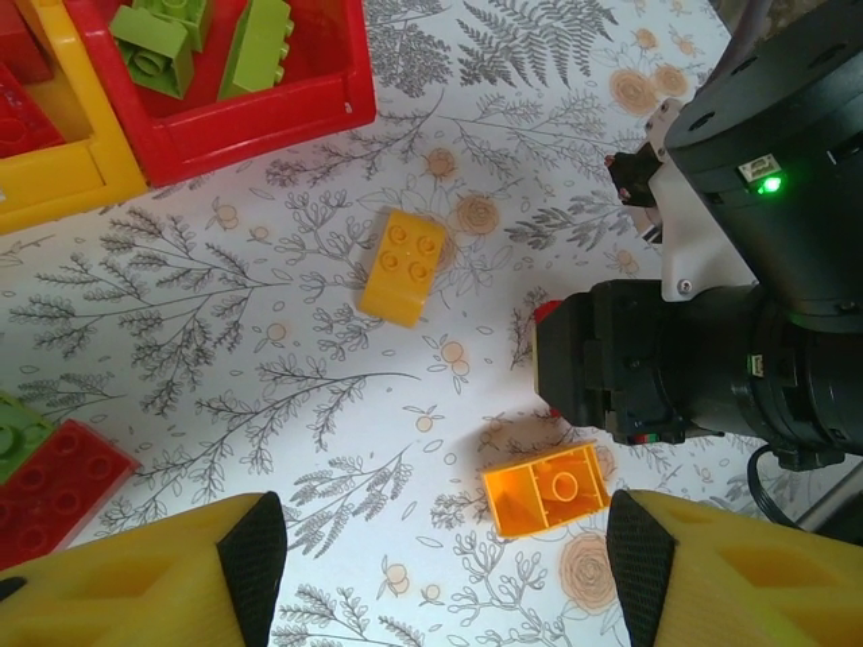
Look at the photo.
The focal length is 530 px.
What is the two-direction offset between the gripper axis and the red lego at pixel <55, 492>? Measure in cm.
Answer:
Left: 15.3 cm, down: 7.8 cm
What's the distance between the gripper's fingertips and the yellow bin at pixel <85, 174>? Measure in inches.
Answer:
8.8 in
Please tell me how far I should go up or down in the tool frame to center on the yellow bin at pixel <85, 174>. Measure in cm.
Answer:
Up: 3.2 cm
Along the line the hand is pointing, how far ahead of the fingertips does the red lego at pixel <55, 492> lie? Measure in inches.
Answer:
3.4 in
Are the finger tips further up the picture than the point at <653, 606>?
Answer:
Yes
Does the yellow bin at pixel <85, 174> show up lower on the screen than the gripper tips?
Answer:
No
